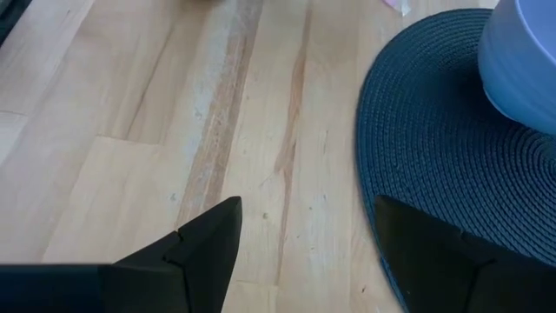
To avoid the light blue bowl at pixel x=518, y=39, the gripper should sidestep left.
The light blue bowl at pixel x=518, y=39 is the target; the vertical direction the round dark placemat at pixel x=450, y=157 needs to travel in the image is up.
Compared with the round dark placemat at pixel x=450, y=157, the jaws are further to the left in the image.
